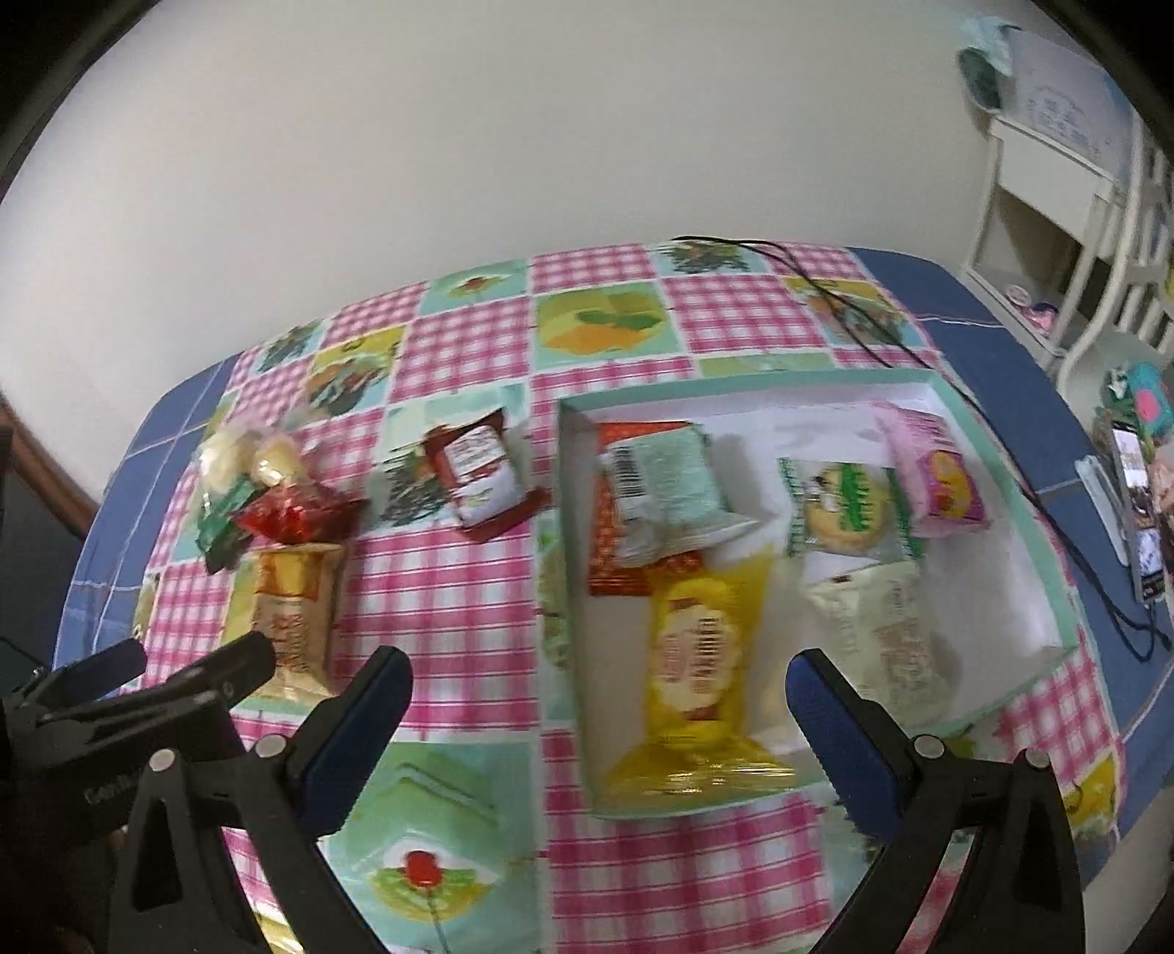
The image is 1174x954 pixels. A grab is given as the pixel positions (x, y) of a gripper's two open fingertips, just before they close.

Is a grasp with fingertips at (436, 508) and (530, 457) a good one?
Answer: Yes

